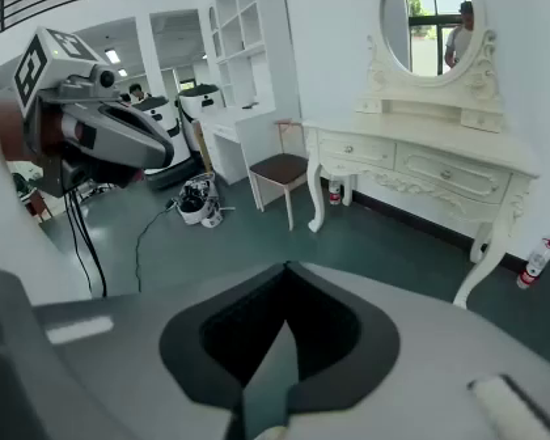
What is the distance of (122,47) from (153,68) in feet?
5.785

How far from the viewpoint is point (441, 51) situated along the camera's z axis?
536 mm

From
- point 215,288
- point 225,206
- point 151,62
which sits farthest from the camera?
point 151,62

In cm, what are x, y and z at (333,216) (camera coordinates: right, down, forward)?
(45.6, -1.7, 152.2)

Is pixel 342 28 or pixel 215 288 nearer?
pixel 215 288

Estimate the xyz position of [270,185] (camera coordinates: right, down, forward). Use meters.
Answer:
(-0.042, -0.297, 1.688)

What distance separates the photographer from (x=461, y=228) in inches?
38.75

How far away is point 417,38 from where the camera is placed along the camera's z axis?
585mm

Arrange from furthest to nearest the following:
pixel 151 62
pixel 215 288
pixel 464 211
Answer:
pixel 151 62
pixel 464 211
pixel 215 288

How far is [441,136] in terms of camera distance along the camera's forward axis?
1.708 ft

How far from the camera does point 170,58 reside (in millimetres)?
2924

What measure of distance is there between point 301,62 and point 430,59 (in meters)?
0.957

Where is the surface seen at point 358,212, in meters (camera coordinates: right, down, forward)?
(0.661, -0.040, 1.506)

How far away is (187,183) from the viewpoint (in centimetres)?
189.5

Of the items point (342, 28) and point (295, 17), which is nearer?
point (342, 28)

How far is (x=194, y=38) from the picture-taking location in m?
2.725

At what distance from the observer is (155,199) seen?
2.075 m

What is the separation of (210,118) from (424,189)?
1.796 metres

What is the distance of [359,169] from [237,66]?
1.646m

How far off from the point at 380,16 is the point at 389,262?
143.1cm

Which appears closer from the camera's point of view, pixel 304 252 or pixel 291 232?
pixel 304 252

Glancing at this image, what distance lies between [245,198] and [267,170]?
1.867ft

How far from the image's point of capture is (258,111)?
54.91 inches
